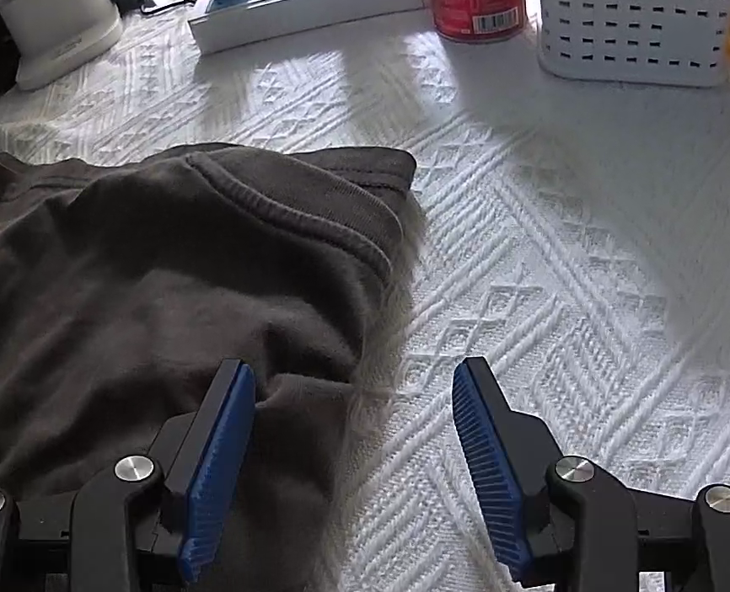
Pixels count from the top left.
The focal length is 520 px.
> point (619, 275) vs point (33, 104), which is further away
Point (33, 104)
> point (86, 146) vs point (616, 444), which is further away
Point (86, 146)
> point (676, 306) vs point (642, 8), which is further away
Point (642, 8)
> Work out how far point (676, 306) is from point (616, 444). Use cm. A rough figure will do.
5 cm
